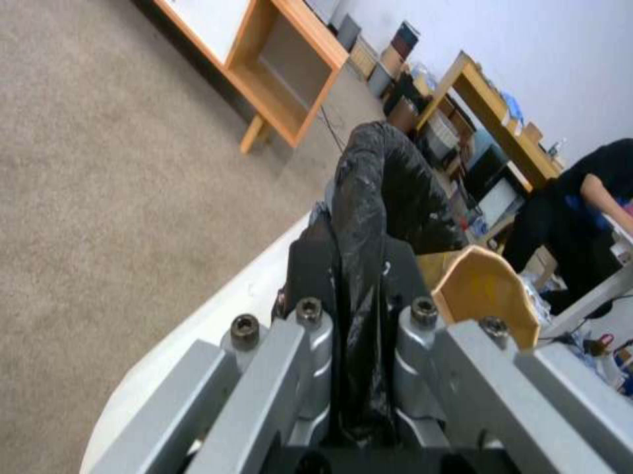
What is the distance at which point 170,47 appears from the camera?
3.930 feet

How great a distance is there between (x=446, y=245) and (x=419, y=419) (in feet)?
0.491

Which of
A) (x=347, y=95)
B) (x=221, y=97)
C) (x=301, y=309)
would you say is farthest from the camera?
(x=347, y=95)

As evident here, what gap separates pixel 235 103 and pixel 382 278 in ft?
4.292

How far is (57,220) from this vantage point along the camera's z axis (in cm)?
60.3

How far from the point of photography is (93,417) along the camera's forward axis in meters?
0.487

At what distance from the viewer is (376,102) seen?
10.732 ft

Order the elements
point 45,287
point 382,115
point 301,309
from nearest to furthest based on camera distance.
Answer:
point 301,309 < point 45,287 < point 382,115

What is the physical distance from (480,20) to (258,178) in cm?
336.6

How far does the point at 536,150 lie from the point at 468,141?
90.4 centimetres

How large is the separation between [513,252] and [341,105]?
134.3 centimetres

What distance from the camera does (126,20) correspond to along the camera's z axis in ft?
3.613

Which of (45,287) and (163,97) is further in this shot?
(163,97)

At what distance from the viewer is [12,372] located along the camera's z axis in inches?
17.90

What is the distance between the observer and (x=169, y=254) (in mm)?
729

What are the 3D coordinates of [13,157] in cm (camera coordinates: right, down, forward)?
(-58.1, -11.0, 61.0)

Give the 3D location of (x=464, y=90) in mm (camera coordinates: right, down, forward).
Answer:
(1366, -1005, 2987)

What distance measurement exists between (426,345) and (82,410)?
58.2 centimetres

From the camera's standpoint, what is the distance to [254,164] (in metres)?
1.168

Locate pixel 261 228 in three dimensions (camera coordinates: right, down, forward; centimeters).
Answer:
(-17.3, -1.5, 99.8)

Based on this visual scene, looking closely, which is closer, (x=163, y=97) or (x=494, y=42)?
(x=163, y=97)

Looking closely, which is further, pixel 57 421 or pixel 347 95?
pixel 347 95

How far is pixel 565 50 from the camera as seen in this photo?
329.1 centimetres
